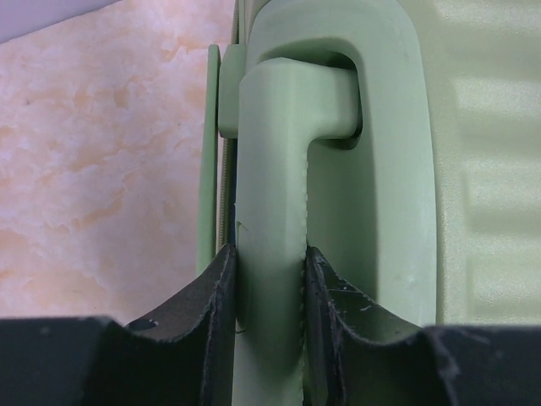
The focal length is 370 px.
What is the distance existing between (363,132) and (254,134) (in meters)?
0.038

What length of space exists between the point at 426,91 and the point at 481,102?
0.040 m

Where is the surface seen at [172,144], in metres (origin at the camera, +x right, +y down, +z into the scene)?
(-0.095, -0.057, 0.356)

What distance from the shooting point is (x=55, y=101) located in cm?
34.3

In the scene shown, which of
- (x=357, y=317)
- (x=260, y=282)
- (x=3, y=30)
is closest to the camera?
(x=357, y=317)

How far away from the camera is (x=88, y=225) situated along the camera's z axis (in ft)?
1.127

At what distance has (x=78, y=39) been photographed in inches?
13.69

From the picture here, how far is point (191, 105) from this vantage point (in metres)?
0.359

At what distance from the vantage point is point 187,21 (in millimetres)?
361

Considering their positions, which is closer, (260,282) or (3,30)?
(260,282)

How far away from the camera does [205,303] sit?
8.4cm

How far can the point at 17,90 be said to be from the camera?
339mm

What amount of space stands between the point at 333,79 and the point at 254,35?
35 mm

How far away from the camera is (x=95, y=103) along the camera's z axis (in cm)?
34.8

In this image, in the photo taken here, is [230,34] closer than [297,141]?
No

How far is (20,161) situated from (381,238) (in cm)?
34.9

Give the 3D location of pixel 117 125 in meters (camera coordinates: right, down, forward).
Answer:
(-0.146, -0.074, 0.350)

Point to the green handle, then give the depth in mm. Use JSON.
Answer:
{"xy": [271, 169], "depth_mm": 125}
